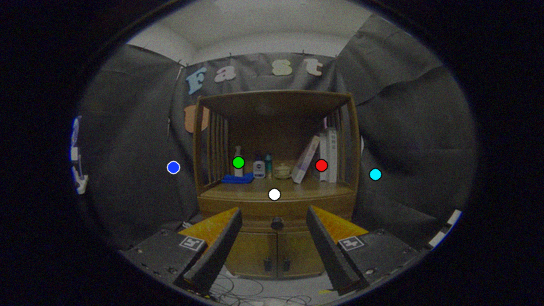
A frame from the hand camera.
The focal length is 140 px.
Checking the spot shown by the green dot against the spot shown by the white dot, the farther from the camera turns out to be the spot shown by the green dot.
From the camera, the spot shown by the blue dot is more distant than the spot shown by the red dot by 351mm.
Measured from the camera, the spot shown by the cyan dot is 803mm away.
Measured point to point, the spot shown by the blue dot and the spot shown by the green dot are 722mm apart.
